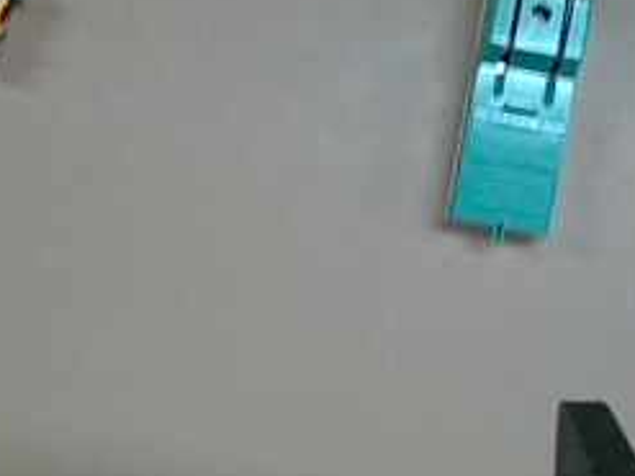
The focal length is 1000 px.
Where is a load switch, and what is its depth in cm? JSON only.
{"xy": [525, 99], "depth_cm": 43.0}
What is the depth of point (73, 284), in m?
0.454
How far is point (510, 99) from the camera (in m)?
0.431
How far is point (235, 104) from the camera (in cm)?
46.5
